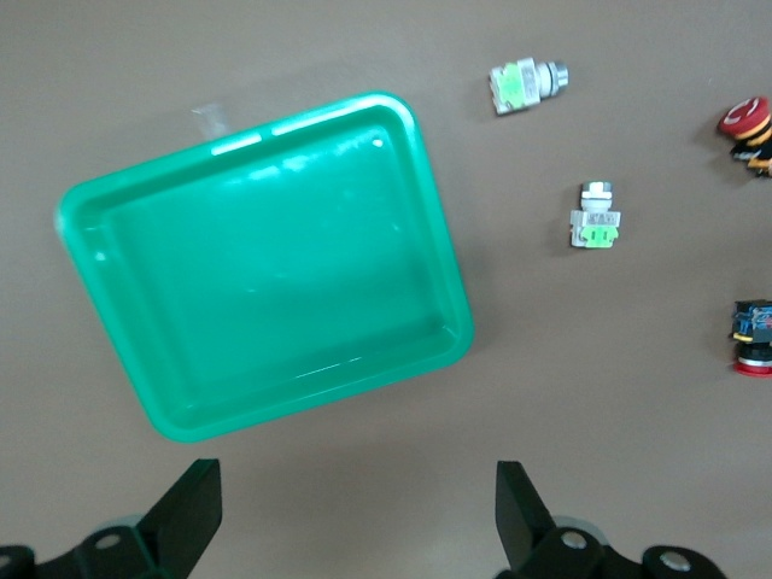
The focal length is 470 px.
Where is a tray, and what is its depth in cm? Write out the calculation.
Position in the image: (269, 270)
Edges: (104, 322), (443, 218)
Span in pixels = sqrt((443 - 104)^2 + (322 - 218)^2) = 355 px
True span ≈ 32.5 cm
Depth = focal length * true span / span in pixels = 470 * 32.5 / 355 = 43.0 cm
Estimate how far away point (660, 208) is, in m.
0.47
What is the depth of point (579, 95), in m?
0.43
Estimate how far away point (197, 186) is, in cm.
43.0
